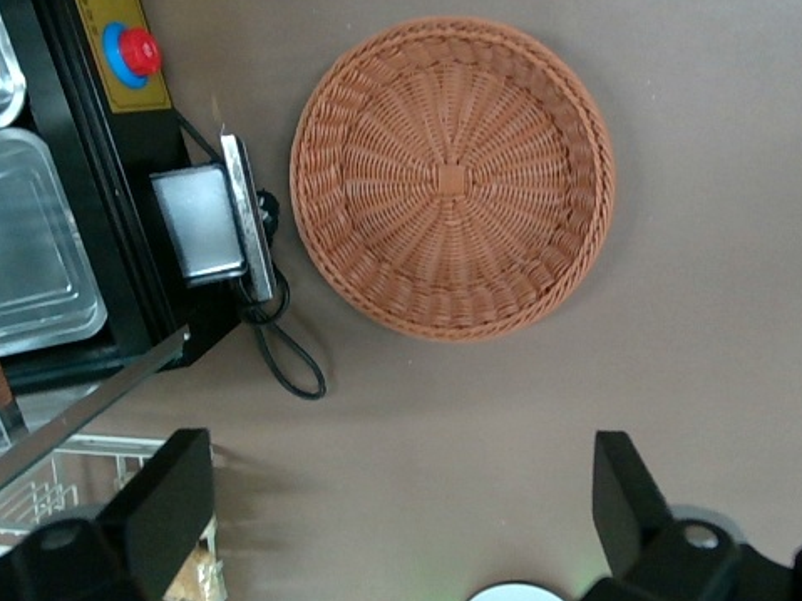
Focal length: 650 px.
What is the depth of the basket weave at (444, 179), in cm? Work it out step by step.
True size ~ 28.8 cm
Edges: (292, 179), (613, 179)
Size in the image = 613 - 292 = 321 px
Depth = focal length * true size / size in the image = 650 * 28.8 / 321 = 58.3 cm
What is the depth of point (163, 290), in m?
0.562
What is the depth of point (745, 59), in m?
0.581
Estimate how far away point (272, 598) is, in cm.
77.6
